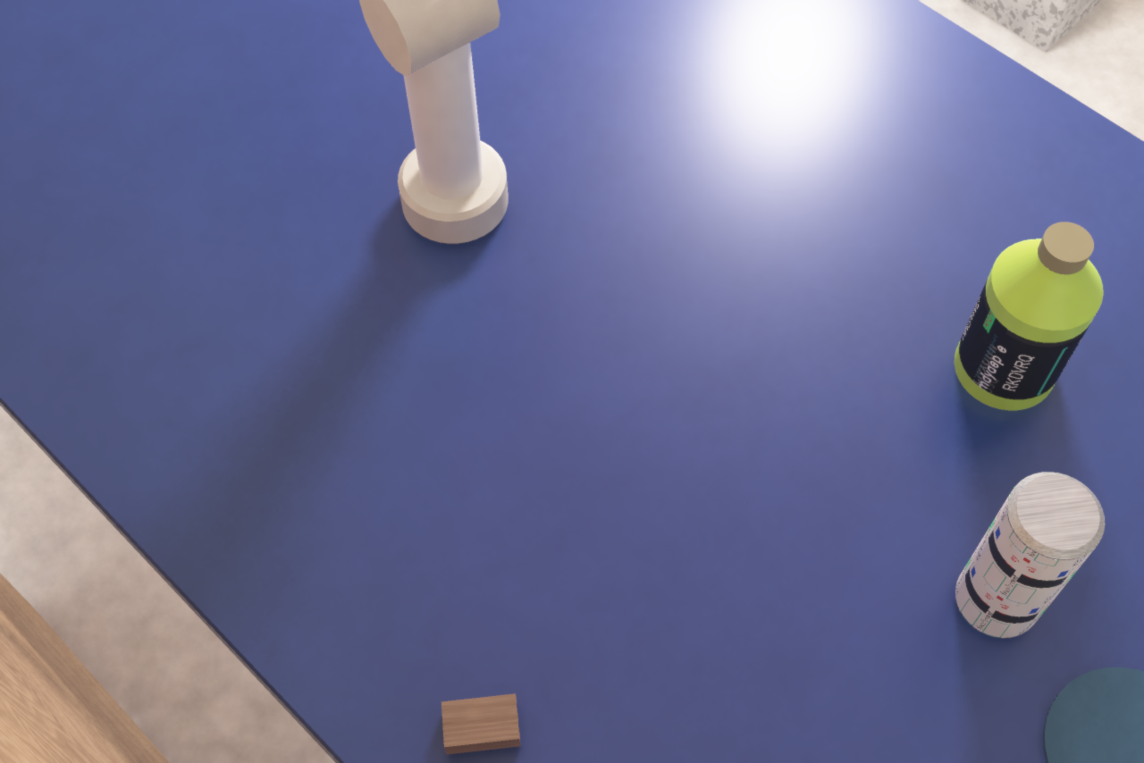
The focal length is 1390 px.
Depth estimate for the bottle located at [1030, 318], please. No need to be exact.
About 861 millimetres
Which lies at the greater depth: the spot at pixel [432, 238] or the spot at pixel [1003, 315]?
The spot at pixel [432, 238]
What distance is the can located at [1029, 554] from the camera at? No need to be exact.
About 763 millimetres
What distance is there between the bottle located at [1030, 318] and the block located at [480, 724]? No need to be exact.
About 418 millimetres
